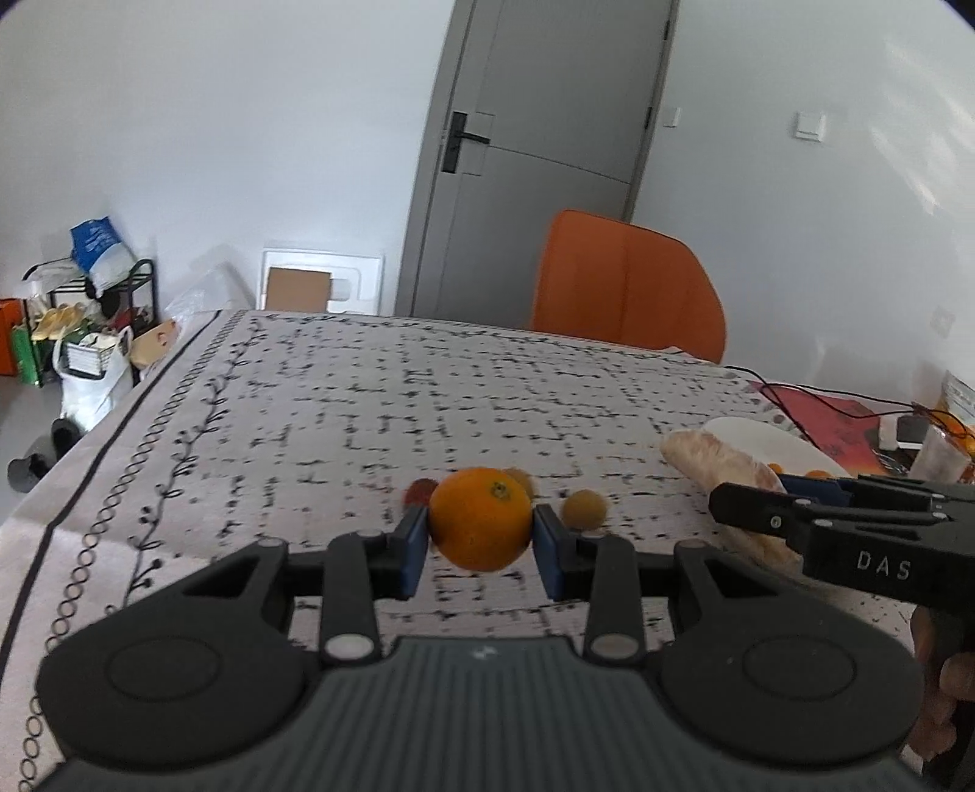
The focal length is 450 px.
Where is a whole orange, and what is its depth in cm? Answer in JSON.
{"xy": [479, 507], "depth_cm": 13.6}
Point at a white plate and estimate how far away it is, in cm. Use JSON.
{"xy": [763, 441], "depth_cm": 36.6}
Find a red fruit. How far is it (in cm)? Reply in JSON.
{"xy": [414, 490], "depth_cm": 24.3}
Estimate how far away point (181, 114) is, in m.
1.116
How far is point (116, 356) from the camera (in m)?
1.122
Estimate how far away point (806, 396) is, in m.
0.645
